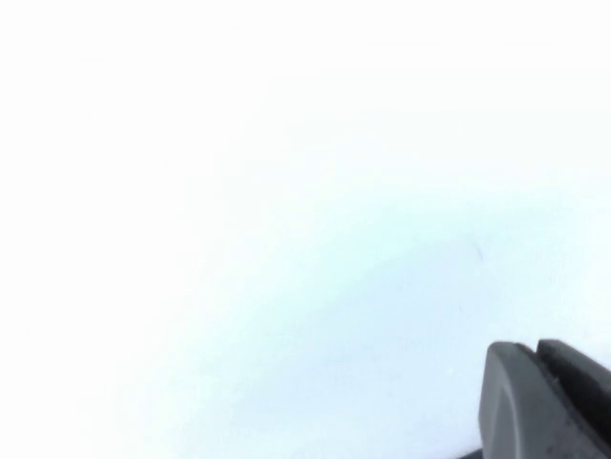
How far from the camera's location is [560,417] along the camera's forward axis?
3.22 inches

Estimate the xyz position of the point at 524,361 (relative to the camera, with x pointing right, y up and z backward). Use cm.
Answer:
(3.8, -2.1, -9.9)

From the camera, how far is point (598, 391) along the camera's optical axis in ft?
0.297

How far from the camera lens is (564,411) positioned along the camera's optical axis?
8.3 cm

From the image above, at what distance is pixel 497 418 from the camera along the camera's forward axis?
0.104 metres

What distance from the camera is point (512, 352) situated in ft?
0.347

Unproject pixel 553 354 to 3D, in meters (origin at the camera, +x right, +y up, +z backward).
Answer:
(0.046, -0.021, -0.106)

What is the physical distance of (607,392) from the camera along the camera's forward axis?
0.090 m

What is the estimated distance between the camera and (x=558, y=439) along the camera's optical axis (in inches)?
3.02

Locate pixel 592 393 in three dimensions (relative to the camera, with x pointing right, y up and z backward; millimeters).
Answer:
(45, -24, -91)

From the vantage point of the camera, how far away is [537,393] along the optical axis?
89mm

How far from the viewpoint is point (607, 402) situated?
88 mm
